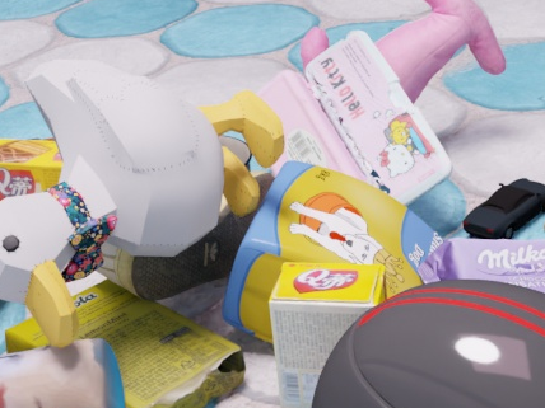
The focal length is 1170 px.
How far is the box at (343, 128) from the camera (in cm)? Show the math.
Opposite edges: (317, 54), (410, 202)
Real size: about 17.0 cm
Size in pixels = sqrt((410 - 317)^2 + (202 - 54)^2) = 175 px
Depth = focal length * real size / size in pixels = 1170 * 17.0 / 175 = 113.7 cm
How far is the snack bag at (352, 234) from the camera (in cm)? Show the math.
Opposite edges: (346, 175), (267, 341)
Real size: about 15.8 cm
Size in pixels = sqrt((346 - 267)^2 + (341 - 175)^2) = 184 px
Depth = focal length * real size / size in pixels = 1170 * 15.8 / 184 = 100.5 cm
